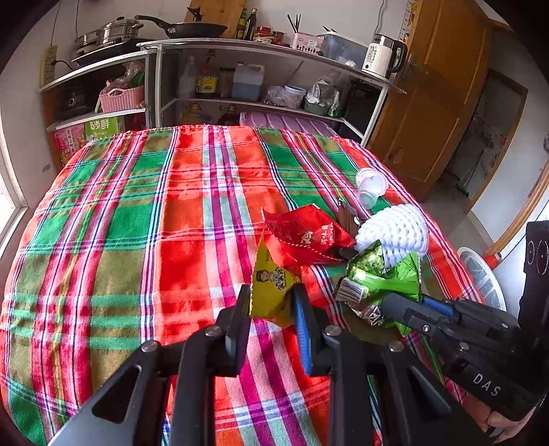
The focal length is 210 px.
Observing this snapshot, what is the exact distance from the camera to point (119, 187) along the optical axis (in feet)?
0.62

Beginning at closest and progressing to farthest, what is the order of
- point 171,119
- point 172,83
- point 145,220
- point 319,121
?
1. point 145,220
2. point 172,83
3. point 171,119
4. point 319,121

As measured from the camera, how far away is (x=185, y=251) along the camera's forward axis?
15.5 cm

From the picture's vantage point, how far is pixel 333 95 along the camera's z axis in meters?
0.97

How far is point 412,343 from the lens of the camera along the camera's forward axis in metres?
0.14

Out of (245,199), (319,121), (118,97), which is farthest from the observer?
(319,121)

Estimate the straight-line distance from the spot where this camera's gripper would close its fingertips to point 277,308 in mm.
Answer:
25

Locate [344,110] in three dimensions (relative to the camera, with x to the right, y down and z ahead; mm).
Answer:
(454, -782, 1093)

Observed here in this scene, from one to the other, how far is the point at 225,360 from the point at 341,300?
3.95 inches

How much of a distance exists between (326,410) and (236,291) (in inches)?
4.05

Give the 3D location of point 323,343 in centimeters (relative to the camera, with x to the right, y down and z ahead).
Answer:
(2.0, 4.3, 7.4)

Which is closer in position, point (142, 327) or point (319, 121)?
point (142, 327)

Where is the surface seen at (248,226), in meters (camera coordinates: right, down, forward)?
(-0.020, -0.009, 0.185)

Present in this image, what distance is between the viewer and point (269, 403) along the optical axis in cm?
9.5

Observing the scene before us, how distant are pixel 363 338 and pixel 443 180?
3.20 meters

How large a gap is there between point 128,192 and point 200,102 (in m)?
1.07

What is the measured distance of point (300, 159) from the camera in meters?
0.30

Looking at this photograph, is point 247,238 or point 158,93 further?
point 158,93

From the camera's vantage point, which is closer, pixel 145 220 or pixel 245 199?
pixel 145 220

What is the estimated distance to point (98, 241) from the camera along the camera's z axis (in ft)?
0.46

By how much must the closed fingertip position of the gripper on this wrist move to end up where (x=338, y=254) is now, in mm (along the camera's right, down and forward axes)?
(57, -19, 43)

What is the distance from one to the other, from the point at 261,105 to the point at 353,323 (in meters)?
1.13

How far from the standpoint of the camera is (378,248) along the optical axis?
14.0 cm

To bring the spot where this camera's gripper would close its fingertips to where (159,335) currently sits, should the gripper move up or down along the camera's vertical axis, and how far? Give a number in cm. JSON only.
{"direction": "down", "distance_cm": 2.8}

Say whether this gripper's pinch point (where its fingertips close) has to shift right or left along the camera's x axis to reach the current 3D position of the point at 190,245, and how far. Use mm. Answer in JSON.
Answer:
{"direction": "left", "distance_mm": 64}

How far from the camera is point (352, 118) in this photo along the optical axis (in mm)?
1054

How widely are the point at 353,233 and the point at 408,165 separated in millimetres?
1368
